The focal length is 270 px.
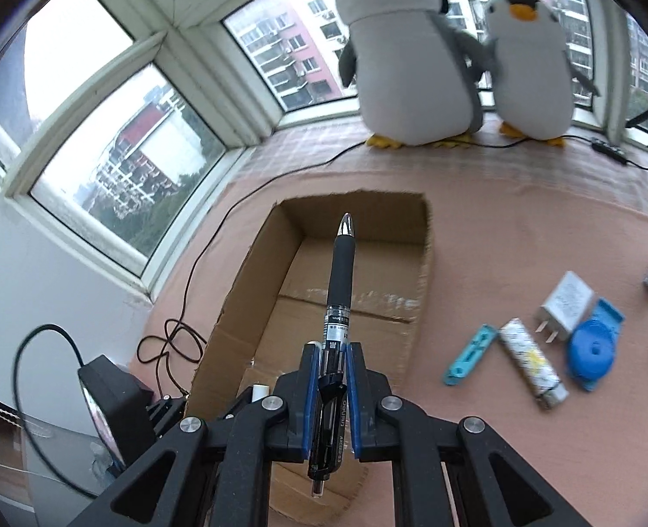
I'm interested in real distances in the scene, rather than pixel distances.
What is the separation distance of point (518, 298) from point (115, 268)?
0.579 meters

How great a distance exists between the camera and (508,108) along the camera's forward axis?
241 millimetres

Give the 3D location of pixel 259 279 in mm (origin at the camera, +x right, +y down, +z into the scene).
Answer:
(-67, 16, 274)

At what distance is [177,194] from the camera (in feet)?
1.631

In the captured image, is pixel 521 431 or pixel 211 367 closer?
pixel 521 431

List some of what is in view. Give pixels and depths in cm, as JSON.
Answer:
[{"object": "cardboard box", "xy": [419, 294], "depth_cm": 16.4}, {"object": "pen", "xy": [340, 285], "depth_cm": 12.9}]

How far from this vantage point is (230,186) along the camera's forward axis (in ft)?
1.681

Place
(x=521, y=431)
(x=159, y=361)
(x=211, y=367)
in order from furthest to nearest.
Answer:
(x=159, y=361) > (x=211, y=367) > (x=521, y=431)

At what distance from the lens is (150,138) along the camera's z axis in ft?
1.379

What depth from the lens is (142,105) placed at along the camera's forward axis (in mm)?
380

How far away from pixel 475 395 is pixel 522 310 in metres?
0.083

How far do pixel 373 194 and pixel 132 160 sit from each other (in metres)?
0.480

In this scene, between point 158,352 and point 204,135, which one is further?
point 204,135

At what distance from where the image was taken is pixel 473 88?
9.75 inches

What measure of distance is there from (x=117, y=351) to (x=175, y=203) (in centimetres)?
31.9

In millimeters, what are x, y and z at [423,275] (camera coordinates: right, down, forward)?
(67, 8, 170)

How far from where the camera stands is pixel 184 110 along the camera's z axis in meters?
0.461

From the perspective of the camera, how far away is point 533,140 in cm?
26.0
